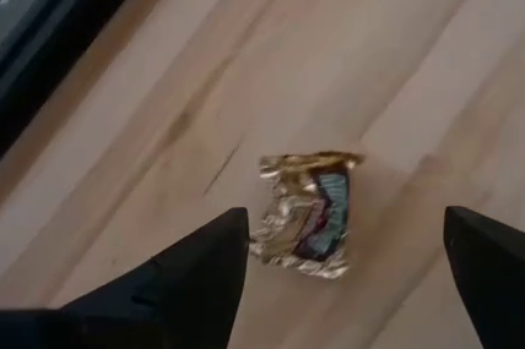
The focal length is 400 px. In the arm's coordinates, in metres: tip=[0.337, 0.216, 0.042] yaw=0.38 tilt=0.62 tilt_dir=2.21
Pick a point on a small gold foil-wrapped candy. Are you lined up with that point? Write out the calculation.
Small gold foil-wrapped candy: at (298, 240)
Spot straight below the gripper: (350, 231)
Gap right in the picture ≈ -0.017 m
Gap up in the picture ≈ -0.003 m
Picture right, in the arm's axes = (cos(yaw), sin(yaw)) = (cos(0.38), sin(0.38)) = (0.929, 0.371)
Picture up, in the arm's axes = (-sin(yaw), cos(yaw)) = (-0.371, 0.929)
Move = gap right × picture right + gap up × picture up = -0.017 × (0.929, 0.371) + (-0.003) × (-0.371, 0.929) = (-0.015, -0.009) m
New position = tip + move = (0.337, 0.216) + (-0.015, -0.009) = (0.322, 0.207) m
Distance to move = √((-0.015)² + (-0.009)²) = 0.017 m
Lined up (within 0.02 m)? 0.017 < 0.02, so yes
